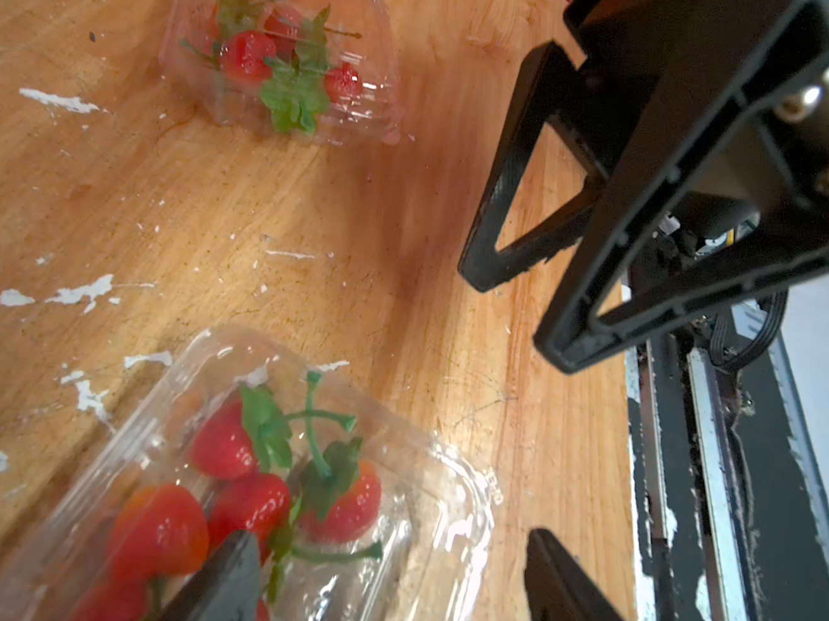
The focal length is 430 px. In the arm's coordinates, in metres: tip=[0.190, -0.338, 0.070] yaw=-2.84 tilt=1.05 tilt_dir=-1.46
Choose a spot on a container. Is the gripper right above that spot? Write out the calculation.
Container: at (378, 615)
Where the gripper would land: (338, 561)
Gap right in the image ≈ 0.014 m
Gap up in the image ≈ -0.014 m
Image right, in the arm's axes = (cos(yaw), sin(yaw)) = (cos(-2.84), sin(-2.84)) = (-0.955, -0.297)
Image up, in the arm's axes = (-sin(yaw), cos(yaw)) = (0.297, -0.955)
Move = gap right × image right + gap up × image up = 0.014 × (-0.955, -0.297) + (-0.014) × (0.297, -0.955) = (-0.018, 0.009) m
New position = tip + move = (0.190, -0.338) + (-0.018, 0.009) = (0.172, -0.329) m
Distance to move = √((-0.018)² + 0.009²) = 0.02012 m
Lined up (within 0.02 m)? 0.02012 ≥ 0.02, so no
